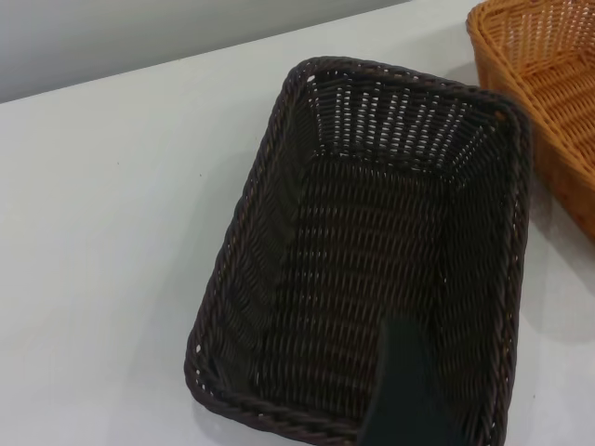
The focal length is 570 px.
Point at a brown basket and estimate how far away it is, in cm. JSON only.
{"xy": [548, 85], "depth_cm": 60.4}
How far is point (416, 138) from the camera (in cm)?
51.7
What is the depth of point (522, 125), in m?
0.456
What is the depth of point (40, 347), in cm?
46.5
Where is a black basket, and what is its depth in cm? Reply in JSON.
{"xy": [390, 252], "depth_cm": 49.1}
